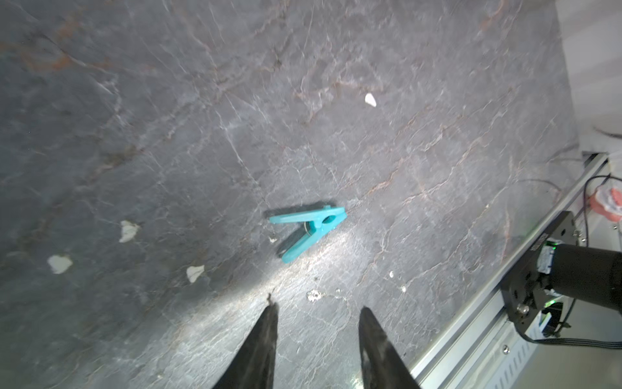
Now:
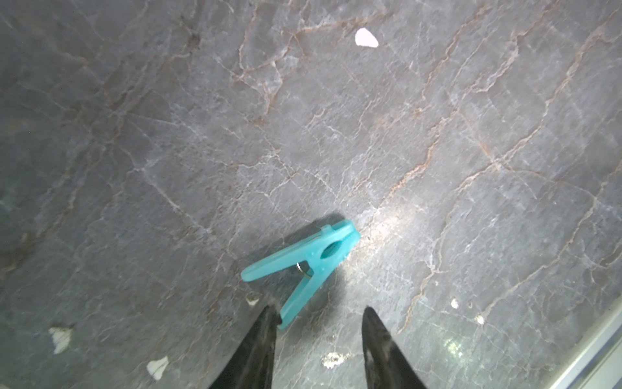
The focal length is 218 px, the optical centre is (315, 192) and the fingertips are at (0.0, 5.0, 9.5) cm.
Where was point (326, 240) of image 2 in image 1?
[327, 212]
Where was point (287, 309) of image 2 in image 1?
[293, 251]
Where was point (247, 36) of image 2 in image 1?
[308, 73]
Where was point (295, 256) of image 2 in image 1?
[307, 217]
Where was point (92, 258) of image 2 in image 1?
[172, 177]
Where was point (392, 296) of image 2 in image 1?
[357, 259]
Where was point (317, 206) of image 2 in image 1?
[326, 187]
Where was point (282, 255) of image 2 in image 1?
[298, 214]
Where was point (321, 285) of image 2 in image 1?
[317, 241]
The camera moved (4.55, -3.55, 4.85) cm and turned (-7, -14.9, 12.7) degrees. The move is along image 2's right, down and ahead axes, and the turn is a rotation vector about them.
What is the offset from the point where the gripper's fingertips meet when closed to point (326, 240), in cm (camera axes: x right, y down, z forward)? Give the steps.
Match in image 1: (327, 212)
Lens distortion: small
With the camera's turn undone = (327, 212) rotated by (7, 14.9, -12.7) degrees = (387, 176)
Disparity in y = 176 − 240 = -64 px
Pixels from centre = 176 − 192 = -16 px
Depth = (focal length × move down − pixels from centre × move ahead) ÷ disparity = (218 × (-3.55) − (-16) × 4.85) ÷ (-64) = (-773.9 − (-77.6)) ÷ (-64) = -696.3 ÷ (-64) = 10.9 cm
Right of the camera = (x − centre x) × depth ÷ focal length = (326 − 315) × 10.9 ÷ 218 = 0.6 cm
Down from the camera = (y − centre y) × depth ÷ focal length = (240 − 192) × 10.9 ÷ 218 = 2.4 cm
Offset = (right, down, depth) − fingertips = (0.6, 2.4, 10.9) − (0.0, 5.0, 9.5) = (0.6, -2.6, 1.4) cm
Would the fingertips close on that exact spot? no
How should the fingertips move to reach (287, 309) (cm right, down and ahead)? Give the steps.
Match in image 1: (293, 251)
Lens distortion: small
With the camera's turn undone = (293, 251) rotated by (7, 14.9, -12.7) degrees = (360, 221)
Disparity in y = 221 − 309 = -88 px
Pixels from centre = 221 − 192 = 29 px
Depth = (focal length × move down − pixels from centre × move ahead) ÷ disparity = (218 × (-3.55) − 29 × 4.85) ÷ (-88) = (-773.9 − 140.65) ÷ (-88) = -914.55 ÷ (-88) = 10.4 cm
Right of the camera ≈ -1.4 cm
Down from the camera ≈ 5.2 cm
Offset = (right, down, depth) − fingertips = (-1.4, 5.2, 10.4) − (0.0, 5.0, 9.5) = (-1.4, 0.2, 0.9) cm
Would the fingertips close on that exact spot? maybe
